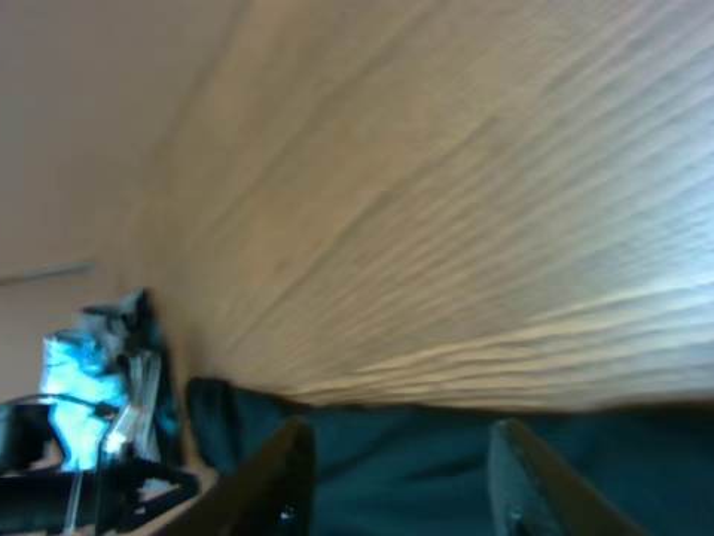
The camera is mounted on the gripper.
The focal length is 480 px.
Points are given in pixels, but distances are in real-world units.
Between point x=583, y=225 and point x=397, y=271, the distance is 14cm.
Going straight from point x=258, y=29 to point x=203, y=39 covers 8cm.
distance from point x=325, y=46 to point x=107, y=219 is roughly 66cm
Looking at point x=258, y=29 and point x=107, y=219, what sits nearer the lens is point x=258, y=29.
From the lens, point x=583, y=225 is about 24cm away.
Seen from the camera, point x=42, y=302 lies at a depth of 111cm.
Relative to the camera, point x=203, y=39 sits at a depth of 52cm.
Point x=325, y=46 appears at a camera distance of 39cm.
